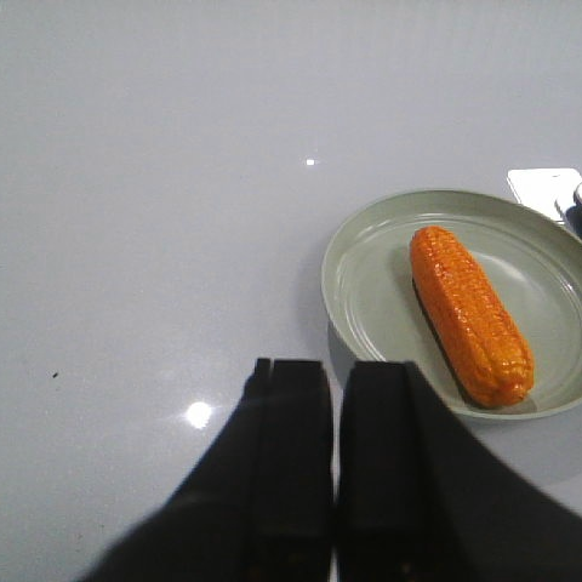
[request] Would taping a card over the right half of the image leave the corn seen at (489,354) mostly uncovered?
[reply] no
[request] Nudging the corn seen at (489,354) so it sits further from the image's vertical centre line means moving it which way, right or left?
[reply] right
